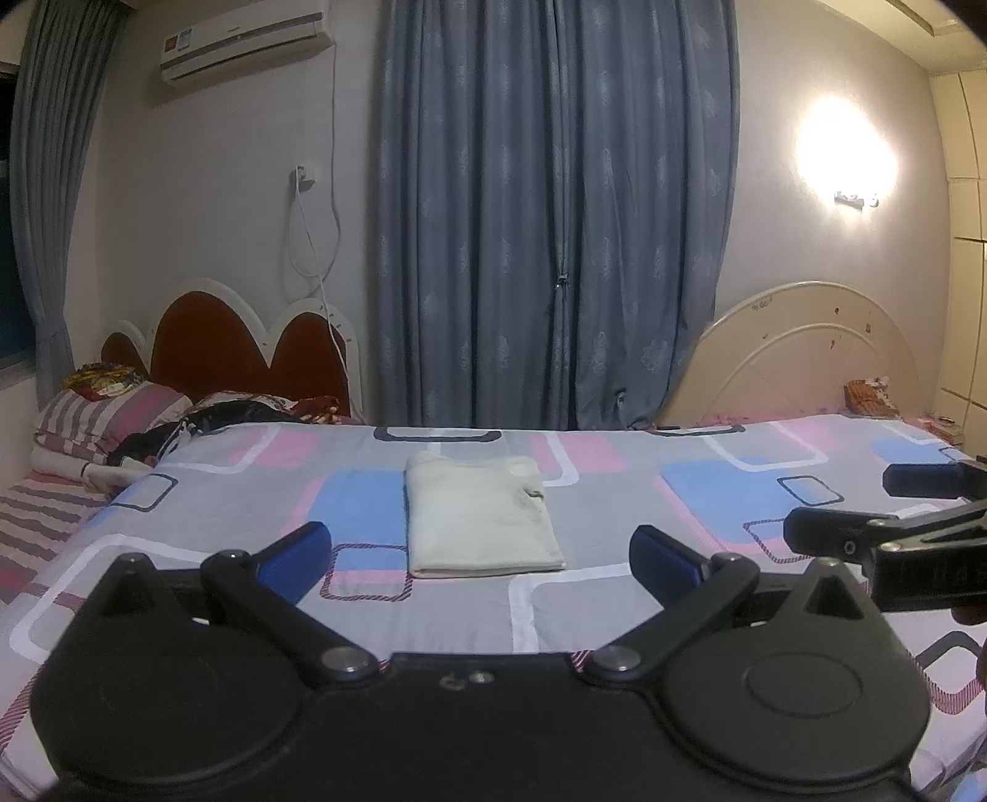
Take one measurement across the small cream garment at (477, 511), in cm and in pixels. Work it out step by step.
Actual size ≈ 18.2 cm
Edges: (406, 515), (547, 509)
Apparent size = √((547 - 406)² + (515 - 509)²) = 141 px
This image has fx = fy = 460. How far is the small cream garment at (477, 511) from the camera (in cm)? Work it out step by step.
Distance from the camera = focal length × actual size / apparent size = 460 × 18.2 / 141 = 59.4 cm
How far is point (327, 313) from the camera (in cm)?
162.2
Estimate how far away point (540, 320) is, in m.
1.653
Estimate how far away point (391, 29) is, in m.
1.234
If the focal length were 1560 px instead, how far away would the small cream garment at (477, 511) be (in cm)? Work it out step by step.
Distance from the camera = focal length × actual size / apparent size = 1560 × 18.2 / 141 = 201.4 cm
